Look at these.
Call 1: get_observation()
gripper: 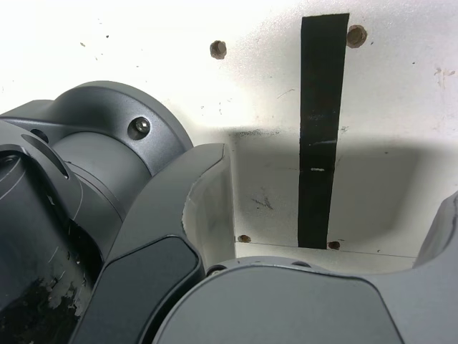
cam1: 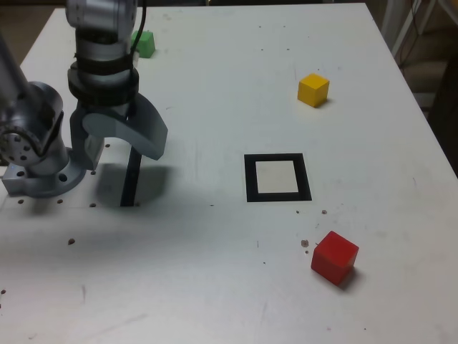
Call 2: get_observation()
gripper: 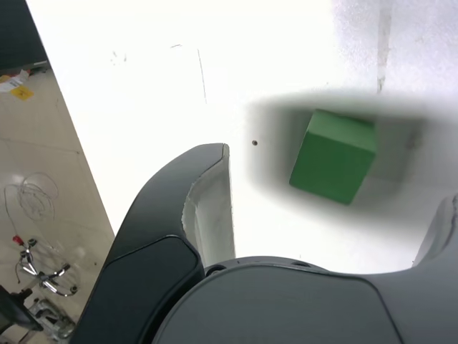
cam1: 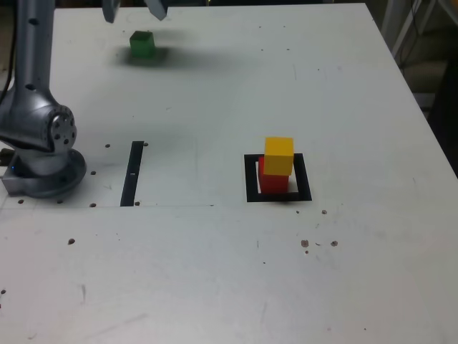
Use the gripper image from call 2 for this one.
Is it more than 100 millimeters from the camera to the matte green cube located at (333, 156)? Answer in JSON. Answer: {"estimate": true}
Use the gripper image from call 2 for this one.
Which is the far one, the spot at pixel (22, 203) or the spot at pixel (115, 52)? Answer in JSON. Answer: {"estimate": "spot at pixel (22, 203)"}
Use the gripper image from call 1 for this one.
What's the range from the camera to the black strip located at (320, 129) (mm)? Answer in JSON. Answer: {"estimate_mm": 152}
